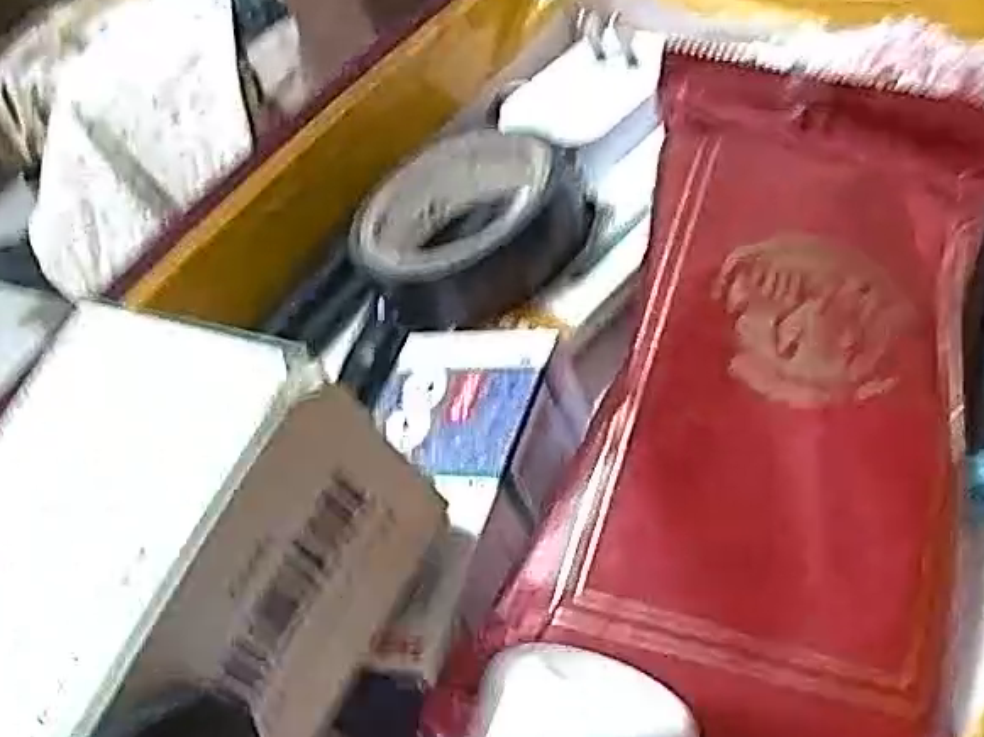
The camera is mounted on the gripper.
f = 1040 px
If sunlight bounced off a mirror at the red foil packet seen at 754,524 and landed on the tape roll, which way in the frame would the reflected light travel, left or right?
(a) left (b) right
a

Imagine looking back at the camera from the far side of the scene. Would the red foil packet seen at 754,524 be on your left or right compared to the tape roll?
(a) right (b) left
b

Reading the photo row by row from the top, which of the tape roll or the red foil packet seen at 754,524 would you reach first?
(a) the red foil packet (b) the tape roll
b

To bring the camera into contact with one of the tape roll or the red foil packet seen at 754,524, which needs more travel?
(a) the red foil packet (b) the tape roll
b

